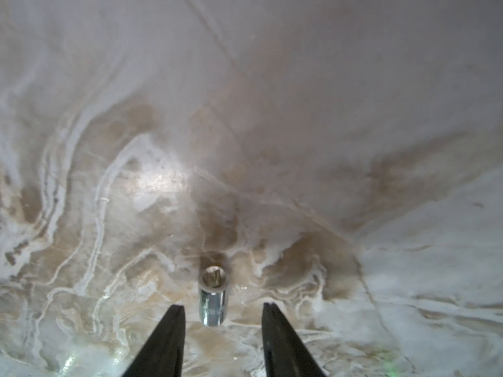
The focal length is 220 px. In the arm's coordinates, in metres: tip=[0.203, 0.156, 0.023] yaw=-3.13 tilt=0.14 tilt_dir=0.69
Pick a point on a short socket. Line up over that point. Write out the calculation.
Short socket: at (213, 278)
Where the gripper would land: (226, 310)
Offset right in the image ≈ -0.007 m
Offset up in the image ≈ 0.013 m
Image right, in the arm's axes = (cos(yaw), sin(yaw)) = (cos(-3.13), sin(-3.13)) = (-1.000, -0.012)
Image up, in the arm's axes = (-sin(yaw), cos(yaw)) = (0.012, -1.000)
Move = offset right × image right + offset up × image up = -0.007 × (-1.000, -0.012) + 0.013 × (0.012, -1.000) = (0.007, -0.013) m
New position = tip + move = (0.203, 0.156) + (0.007, -0.013) = (0.210, 0.143) m
Length of the move = √(0.007² + (-0.013)²) = 0.015 m
Already lined up (within 0.02 m)? 0.015 < 0.02, so yes
